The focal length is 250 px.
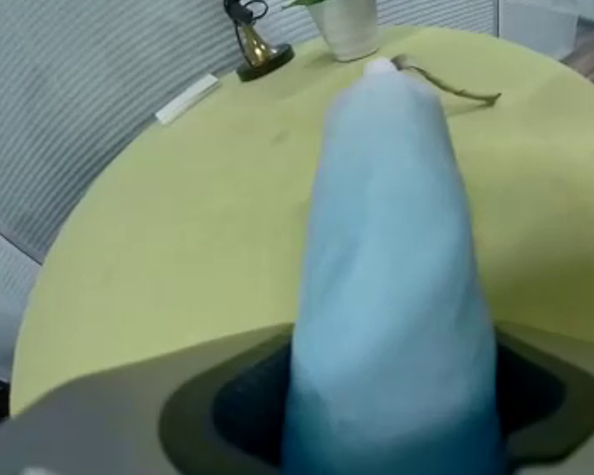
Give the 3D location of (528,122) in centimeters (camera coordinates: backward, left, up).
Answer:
(-13.3, -17.9, 8.9)

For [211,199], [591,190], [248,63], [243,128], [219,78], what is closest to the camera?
[591,190]

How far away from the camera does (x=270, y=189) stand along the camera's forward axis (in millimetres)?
234

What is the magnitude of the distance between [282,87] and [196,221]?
25.8 centimetres

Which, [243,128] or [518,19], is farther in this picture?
[518,19]

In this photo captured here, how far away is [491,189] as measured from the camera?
129mm

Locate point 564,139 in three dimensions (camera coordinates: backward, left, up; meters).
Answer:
(-0.110, -0.192, 0.067)

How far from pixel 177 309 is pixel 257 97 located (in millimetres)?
340

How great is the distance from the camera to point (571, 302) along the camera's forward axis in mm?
79

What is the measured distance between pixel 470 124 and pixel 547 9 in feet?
5.778

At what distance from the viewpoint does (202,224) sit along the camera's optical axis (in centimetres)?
25.6

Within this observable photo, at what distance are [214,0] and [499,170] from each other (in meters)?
0.778

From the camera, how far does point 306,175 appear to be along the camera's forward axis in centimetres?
22.1

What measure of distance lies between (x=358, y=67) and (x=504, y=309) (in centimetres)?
35.7

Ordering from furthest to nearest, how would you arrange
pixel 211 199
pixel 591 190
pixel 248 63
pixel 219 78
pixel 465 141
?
pixel 219 78 → pixel 248 63 → pixel 211 199 → pixel 465 141 → pixel 591 190

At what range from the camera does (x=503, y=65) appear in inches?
7.12

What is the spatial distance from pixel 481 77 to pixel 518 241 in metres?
0.204

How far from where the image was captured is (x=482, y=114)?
0.161 m

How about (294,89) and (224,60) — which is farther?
(224,60)

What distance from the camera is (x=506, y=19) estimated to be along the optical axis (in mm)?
671

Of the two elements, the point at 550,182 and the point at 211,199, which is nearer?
the point at 550,182

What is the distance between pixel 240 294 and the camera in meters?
0.187

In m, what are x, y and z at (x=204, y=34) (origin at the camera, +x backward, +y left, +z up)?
(-0.578, 0.285, 0.518)
